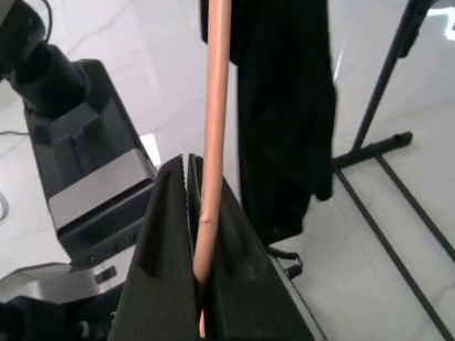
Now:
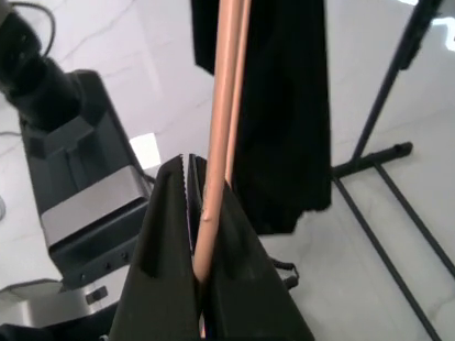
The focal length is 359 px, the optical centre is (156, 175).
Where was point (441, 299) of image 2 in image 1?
[444, 286]
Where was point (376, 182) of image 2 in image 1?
[377, 172]
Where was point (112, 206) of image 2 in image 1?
[119, 188]
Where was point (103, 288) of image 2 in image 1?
[112, 268]
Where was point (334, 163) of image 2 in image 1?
[335, 154]
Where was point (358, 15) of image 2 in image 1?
[355, 9]
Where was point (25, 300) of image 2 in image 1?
[36, 280]
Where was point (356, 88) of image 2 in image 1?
[355, 80]
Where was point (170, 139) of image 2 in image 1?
[172, 135]
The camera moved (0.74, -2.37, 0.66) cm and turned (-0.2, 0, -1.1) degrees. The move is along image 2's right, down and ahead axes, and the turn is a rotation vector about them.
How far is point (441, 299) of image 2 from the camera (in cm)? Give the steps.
Same point in image 1: (444, 286)
Lens distortion: too large to triangulate
Depth ≈ 93.7 cm
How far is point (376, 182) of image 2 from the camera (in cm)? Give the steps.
Same point in image 1: (377, 172)
Lens distortion: small
With the camera's turn undone = (377, 172) rotated by (0.2, 0, 1.1) degrees = (377, 175)
Parallax in y = 175 - 182 = -7 px, too small to triangulate
Depth ≈ 113.6 cm
